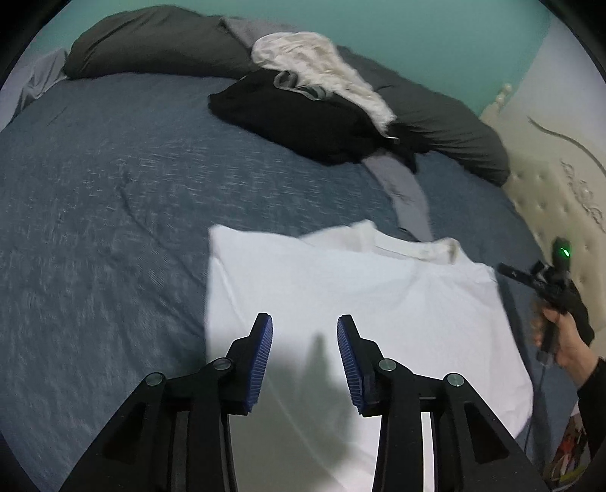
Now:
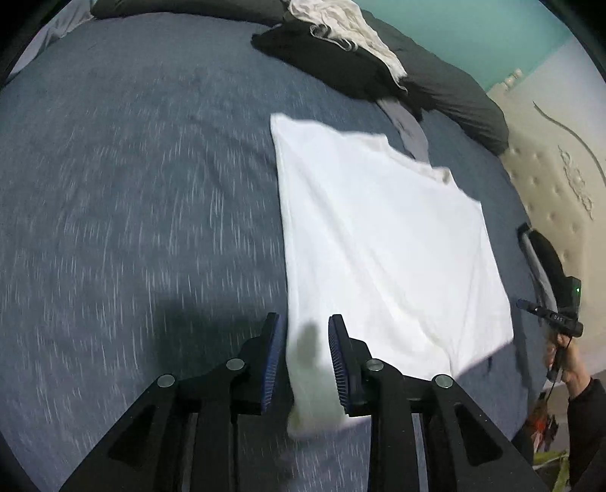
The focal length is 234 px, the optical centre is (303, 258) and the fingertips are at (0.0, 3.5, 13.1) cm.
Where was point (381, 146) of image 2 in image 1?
[363, 239]
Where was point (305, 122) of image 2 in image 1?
[251, 233]
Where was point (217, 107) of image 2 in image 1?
[140, 226]
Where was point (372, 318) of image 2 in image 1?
out of view
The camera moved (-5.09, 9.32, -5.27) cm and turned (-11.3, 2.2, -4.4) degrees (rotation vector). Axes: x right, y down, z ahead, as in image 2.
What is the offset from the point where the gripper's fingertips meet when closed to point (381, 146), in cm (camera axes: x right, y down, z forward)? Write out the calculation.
Match in image 1: (363, 239)
Lens distortion: too large to triangulate
Depth by eye ~ 28.1 cm
Right of the camera ~ 10.7 cm
Down from the camera ~ -15.3 cm
Offset = (right, down, depth) - fingertips = (10.7, -15.3, 28.1) - (0.0, 3.5, 13.1) = (10.7, -18.8, 15.0) cm
If I closed now, would that point be between the fingertips? no
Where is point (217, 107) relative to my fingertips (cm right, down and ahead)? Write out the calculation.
Match in image 1: (140, 226)
Lens distortion: too large to triangulate
Depth by eye ~ 20.0 cm
Right of the camera ~ -9.1 cm
Down from the camera ~ -16.1 cm
Offset = (right, down, depth) - fingertips = (-9.1, -16.1, 20.0) - (0.0, 3.5, 13.1) = (-9.1, -19.6, 6.9) cm
If I closed now, would that point be between the fingertips? no
